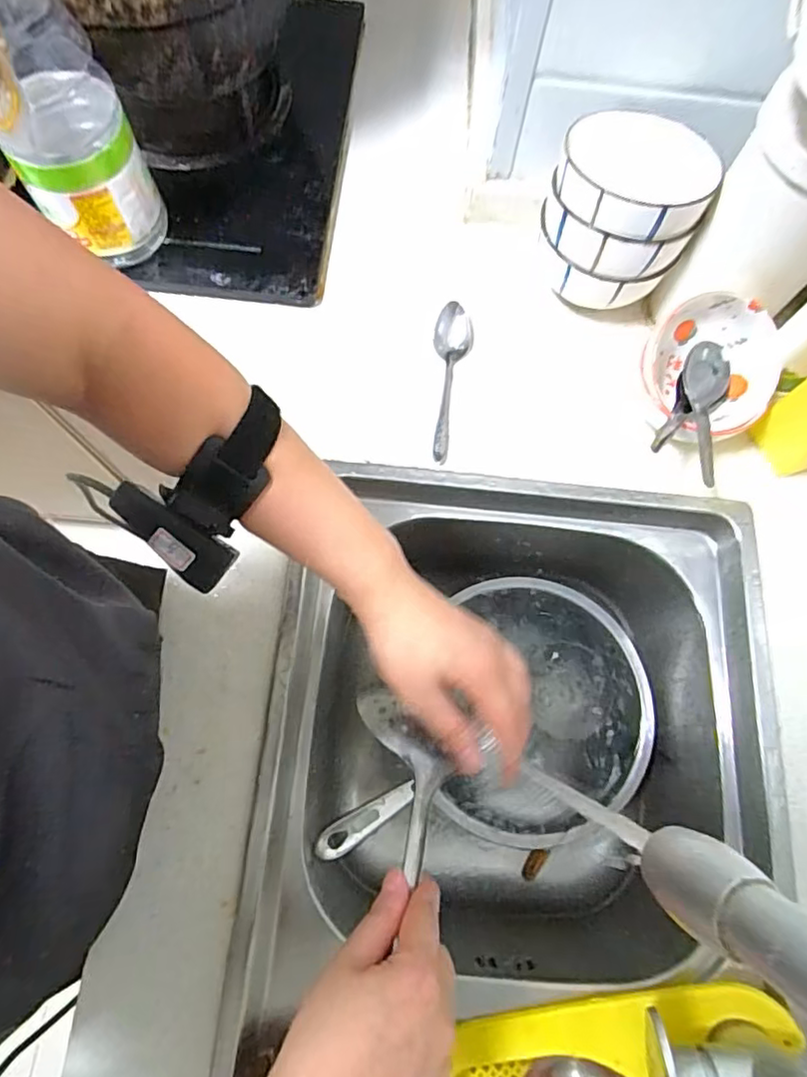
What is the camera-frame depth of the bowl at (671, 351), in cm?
48.6
